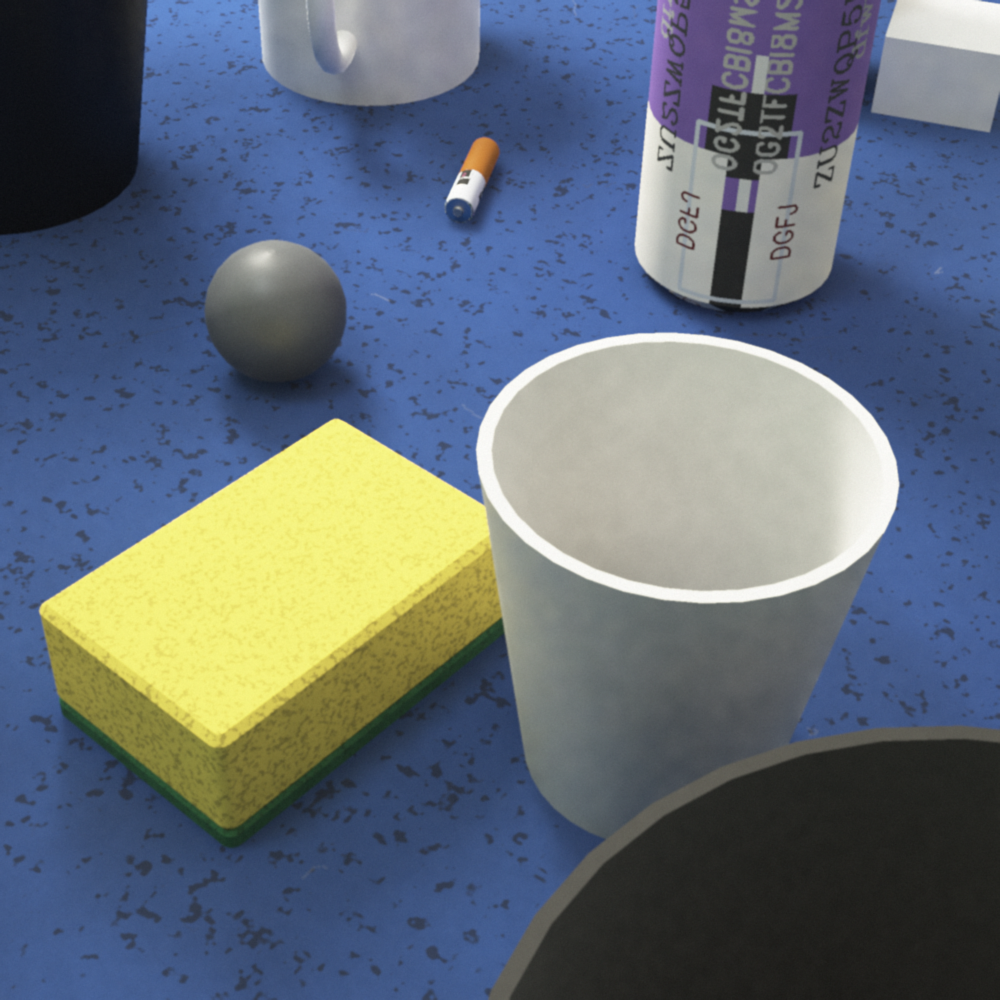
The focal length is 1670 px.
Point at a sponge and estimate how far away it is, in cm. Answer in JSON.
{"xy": [276, 627], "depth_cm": 38.3}
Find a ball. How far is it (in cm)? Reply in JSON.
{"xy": [275, 311], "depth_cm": 48.6}
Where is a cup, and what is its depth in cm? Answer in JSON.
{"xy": [679, 512], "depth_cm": 40.3}
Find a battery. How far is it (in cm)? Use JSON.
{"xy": [472, 180], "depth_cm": 59.1}
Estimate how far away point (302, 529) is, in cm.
40.9
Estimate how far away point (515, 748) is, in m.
0.407
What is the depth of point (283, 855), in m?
0.382
